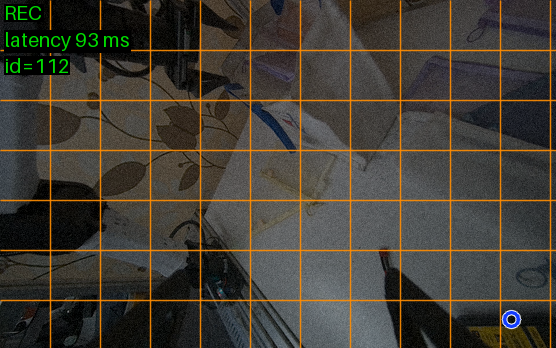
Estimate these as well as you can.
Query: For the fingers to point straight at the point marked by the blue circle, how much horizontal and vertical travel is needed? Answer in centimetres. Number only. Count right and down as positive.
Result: [+24.9, +14.4]
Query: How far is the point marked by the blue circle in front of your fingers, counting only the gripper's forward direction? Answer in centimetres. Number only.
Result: 6.1
